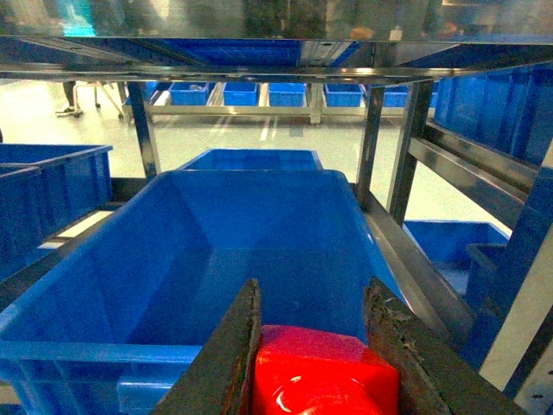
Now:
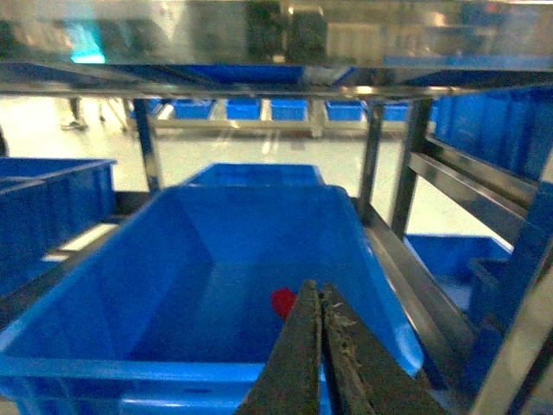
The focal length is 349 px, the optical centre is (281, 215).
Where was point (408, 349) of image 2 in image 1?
hidden
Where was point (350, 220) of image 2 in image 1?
[349, 206]
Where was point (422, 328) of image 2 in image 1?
[422, 315]
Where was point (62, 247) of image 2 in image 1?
[59, 234]
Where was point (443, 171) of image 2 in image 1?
[443, 156]
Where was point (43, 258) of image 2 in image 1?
[40, 245]
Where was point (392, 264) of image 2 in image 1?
[391, 249]
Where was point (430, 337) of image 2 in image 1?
[430, 323]
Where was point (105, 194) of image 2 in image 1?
[102, 180]
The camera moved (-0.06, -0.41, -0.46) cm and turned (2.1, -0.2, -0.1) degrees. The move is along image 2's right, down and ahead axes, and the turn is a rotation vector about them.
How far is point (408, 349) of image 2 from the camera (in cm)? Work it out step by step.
Match in image 1: hidden, so can't triangulate
Depth: about 26.3 cm
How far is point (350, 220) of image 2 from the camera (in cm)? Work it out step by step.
Match in image 1: (349, 206)
Lens distortion: small
Without the rotation = (349, 206) rotated by (-2.1, 0.2, 0.1) degrees = (350, 219)
Disparity in y = 219 - 220 = -1 px, too small to triangulate
Depth: about 49.9 cm
